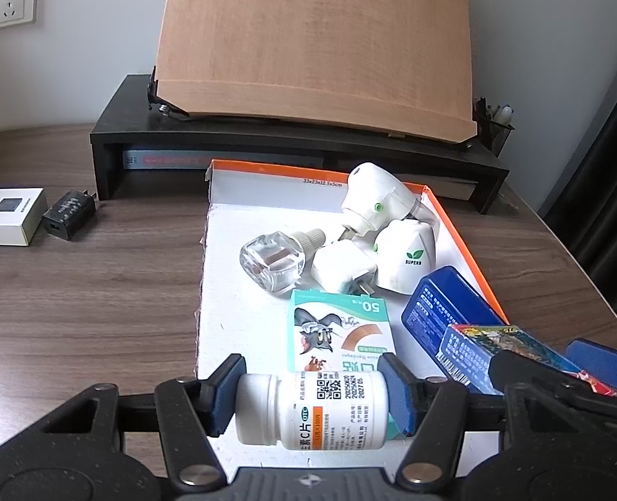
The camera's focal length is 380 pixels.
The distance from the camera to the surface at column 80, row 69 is 0.422 metres.
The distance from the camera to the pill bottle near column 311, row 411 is 0.117 metres.
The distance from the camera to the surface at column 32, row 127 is 0.439 metres.
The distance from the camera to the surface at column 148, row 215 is 0.341 metres.
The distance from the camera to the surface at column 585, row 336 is 0.346 metres.
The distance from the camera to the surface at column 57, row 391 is 0.195 metres.
